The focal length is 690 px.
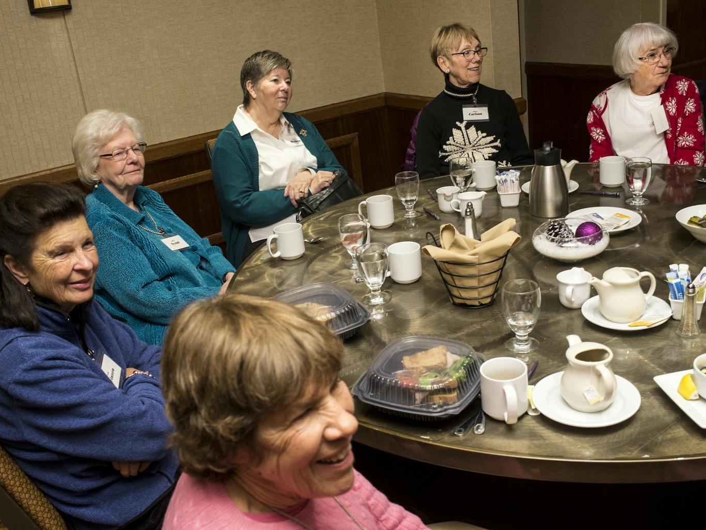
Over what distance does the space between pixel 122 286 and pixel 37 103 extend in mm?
2196

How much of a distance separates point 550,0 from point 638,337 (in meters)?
5.00

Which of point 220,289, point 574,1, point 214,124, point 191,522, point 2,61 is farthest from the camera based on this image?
point 574,1

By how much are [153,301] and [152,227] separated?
0.44 meters

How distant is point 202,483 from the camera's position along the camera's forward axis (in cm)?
101

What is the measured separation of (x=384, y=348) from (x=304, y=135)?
2297 mm

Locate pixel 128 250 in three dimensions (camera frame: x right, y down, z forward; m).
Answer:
(-0.82, -0.05, 2.53)

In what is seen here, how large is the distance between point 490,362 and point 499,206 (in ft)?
4.41

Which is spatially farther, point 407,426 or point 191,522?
point 407,426

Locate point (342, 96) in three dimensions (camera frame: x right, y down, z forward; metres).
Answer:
(-0.08, -1.30, 5.35)

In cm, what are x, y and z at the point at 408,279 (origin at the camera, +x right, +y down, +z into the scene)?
(17, 4, 211)

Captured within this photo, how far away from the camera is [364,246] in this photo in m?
2.14

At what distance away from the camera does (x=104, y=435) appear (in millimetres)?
1660

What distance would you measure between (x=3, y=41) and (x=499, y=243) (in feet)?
11.2

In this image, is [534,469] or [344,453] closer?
[344,453]

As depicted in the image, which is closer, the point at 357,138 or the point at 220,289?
the point at 220,289

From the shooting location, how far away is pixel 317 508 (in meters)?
1.12

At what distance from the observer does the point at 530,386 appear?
149 cm

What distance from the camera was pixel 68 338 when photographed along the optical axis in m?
1.84

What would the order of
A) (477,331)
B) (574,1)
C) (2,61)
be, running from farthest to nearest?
(574,1) > (2,61) > (477,331)

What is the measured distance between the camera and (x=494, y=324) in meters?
1.80

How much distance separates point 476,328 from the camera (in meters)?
1.79

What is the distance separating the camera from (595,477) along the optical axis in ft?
4.14
